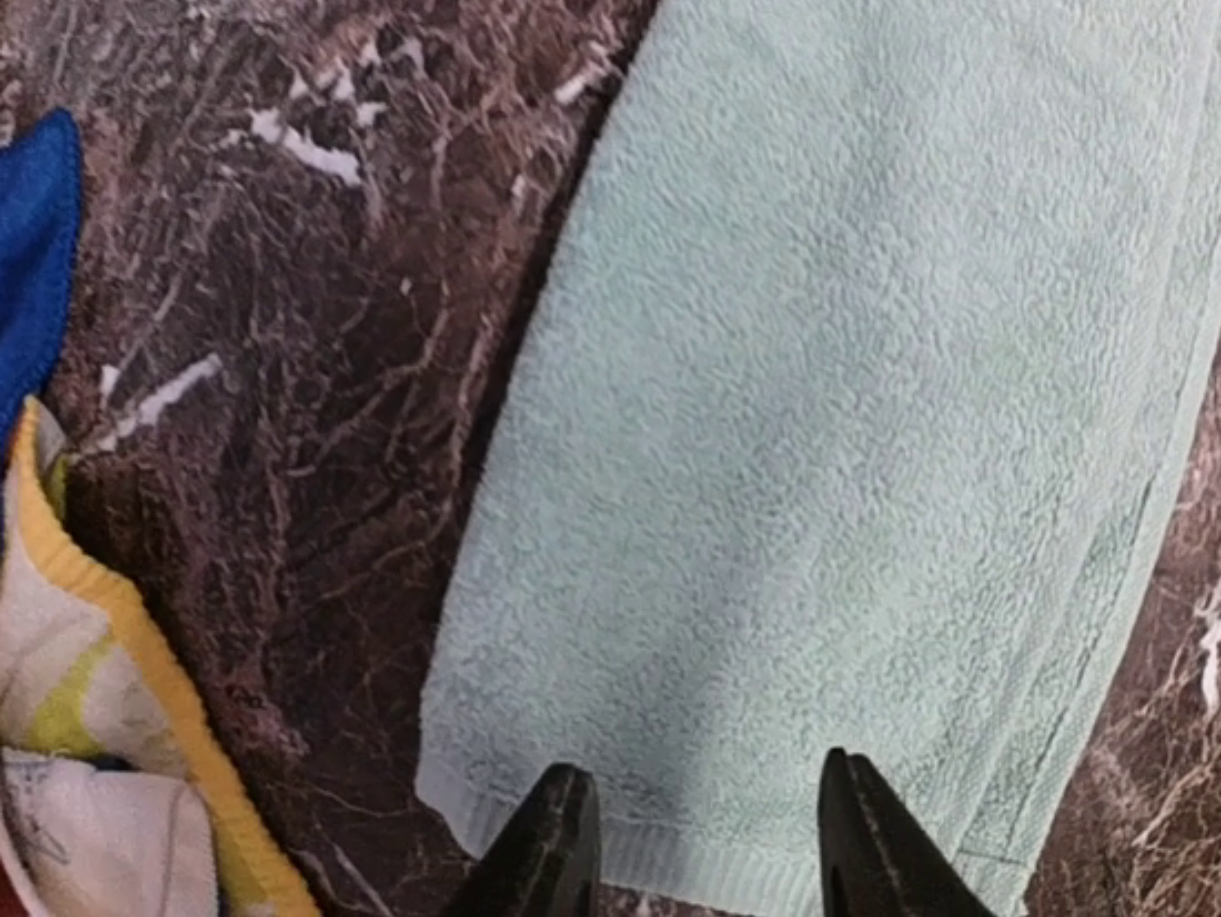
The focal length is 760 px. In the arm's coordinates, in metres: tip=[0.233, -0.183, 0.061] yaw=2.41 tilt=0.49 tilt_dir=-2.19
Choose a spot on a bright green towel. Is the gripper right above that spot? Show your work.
Bright green towel: at (840, 442)
Going straight down, the gripper lands at: (722, 692)
Error right in the picture ~ 0.023 m
Error up in the picture ~ 0.046 m
Picture right, in the arm's axes = (cos(yaw), sin(yaw)) = (cos(2.41), sin(2.41)) = (-0.744, 0.668)
Picture up, in the arm's axes = (-sin(yaw), cos(yaw)) = (-0.668, -0.744)
Move = error right * picture right + error up * picture up = 0.023 * (-0.744, 0.668) + 0.046 * (-0.668, -0.744) = (-0.048, -0.019) m
Goal = tip + move = (0.233, -0.183) + (-0.048, -0.019) = (0.185, -0.202) m
Length of the move = sqrt((-0.048)**2 + (-0.019)**2) = 0.052 m
Lined up (within 0.02 m)? 0.052 >= 0.02, so no
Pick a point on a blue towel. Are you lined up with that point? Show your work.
Blue towel: at (41, 236)
Going straight down, the gripper lands at: (722, 692)
Error right in the picture ~ -0.187 m
Error up in the picture ~ 0.105 m
Picture right, in the arm's axes = (cos(yaw), sin(yaw)) = (cos(2.41), sin(2.41)) = (-0.744, 0.668)
Picture up, in the arm's axes = (-sin(yaw), cos(yaw)) = (-0.668, -0.744)
Move = error right * picture right + error up * picture up = -0.187 * (-0.744, 0.668) + 0.105 * (-0.668, -0.744) = (0.069, -0.203) m
Goal = tip + move = (0.233, -0.183) + (0.069, -0.203) = (0.302, -0.386) m
Length of the move = sqrt(0.069**2 + (-0.203)**2) = 0.214 m
Lined up (within 0.02 m)? 0.214 >= 0.02, so no
